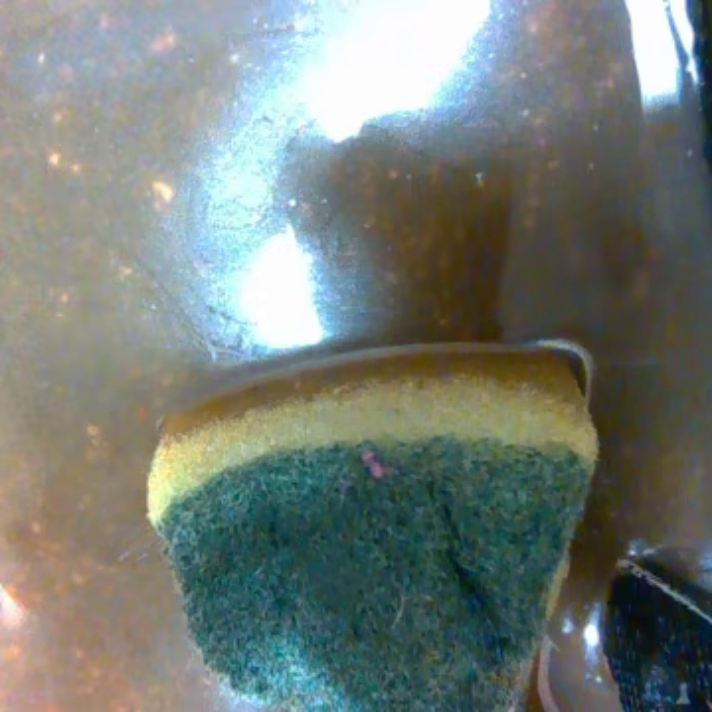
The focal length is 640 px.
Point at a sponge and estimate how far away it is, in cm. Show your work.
Location: (370, 483)
Endpoints: (159, 530), (572, 530)
Size in pixels = 572 - 159 = 413 px
True size ≈ 5.1 cm
Depth = focal length * true size / size in pixels = 640 * 5.1 / 413 = 7.9 cm
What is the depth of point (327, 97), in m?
0.085
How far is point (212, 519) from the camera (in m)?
0.081
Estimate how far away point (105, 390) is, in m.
0.100
